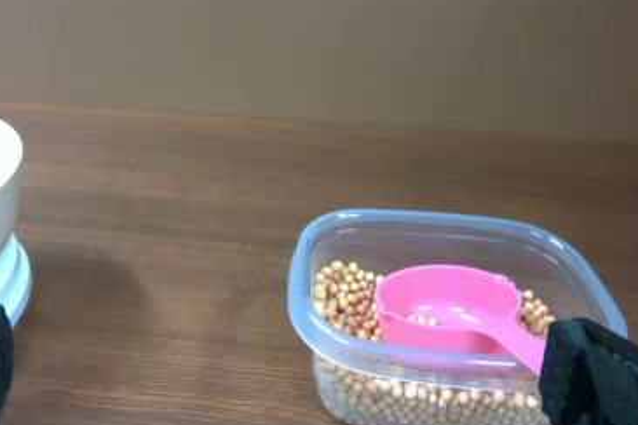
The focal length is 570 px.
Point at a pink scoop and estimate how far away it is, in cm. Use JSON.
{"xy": [457, 295], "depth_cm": 32.0}
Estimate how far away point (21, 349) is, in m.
0.323
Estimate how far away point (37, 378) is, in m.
0.305
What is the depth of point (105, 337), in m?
0.335
